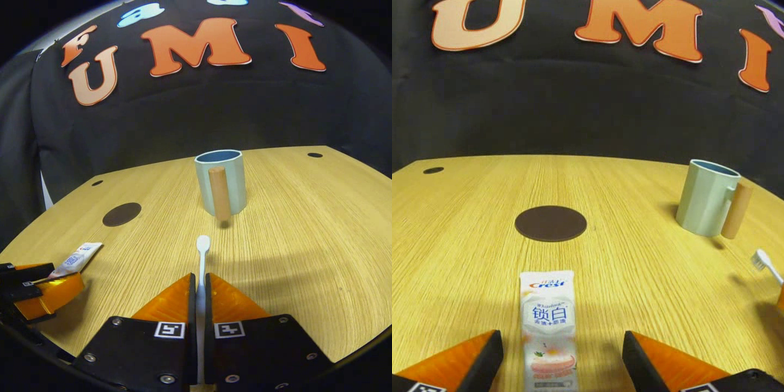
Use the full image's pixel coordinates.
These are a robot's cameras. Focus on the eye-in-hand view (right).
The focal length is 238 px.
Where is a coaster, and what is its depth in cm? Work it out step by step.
Pixel: (549, 223)
Opposite edges: (514, 223), (586, 223)
Apparent size = 586 - 514 = 72 px
Real size ≈ 10.2 cm
Distance from the camera = focal length × real size / apparent size = 238 × 10.2 / 72 = 33.7 cm
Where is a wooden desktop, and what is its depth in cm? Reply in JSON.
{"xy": [399, 272], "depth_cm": 22.0}
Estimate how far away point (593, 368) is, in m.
0.149
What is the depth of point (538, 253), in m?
0.271
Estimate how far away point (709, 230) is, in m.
0.314
